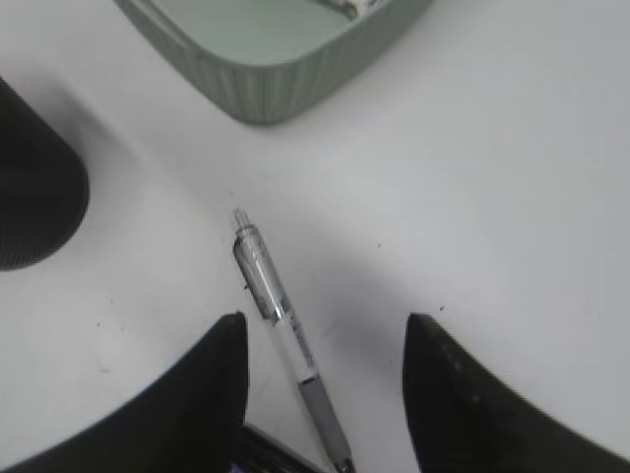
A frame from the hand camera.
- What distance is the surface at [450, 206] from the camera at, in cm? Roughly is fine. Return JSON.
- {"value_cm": 29}
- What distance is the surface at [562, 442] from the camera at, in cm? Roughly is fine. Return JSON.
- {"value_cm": 7}
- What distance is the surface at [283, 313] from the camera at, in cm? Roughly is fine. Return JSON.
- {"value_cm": 26}
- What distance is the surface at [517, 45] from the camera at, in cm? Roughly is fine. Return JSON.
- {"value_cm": 34}
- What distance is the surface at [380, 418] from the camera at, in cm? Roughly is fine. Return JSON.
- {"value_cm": 25}
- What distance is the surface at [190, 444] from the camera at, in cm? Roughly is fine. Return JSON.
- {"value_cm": 7}
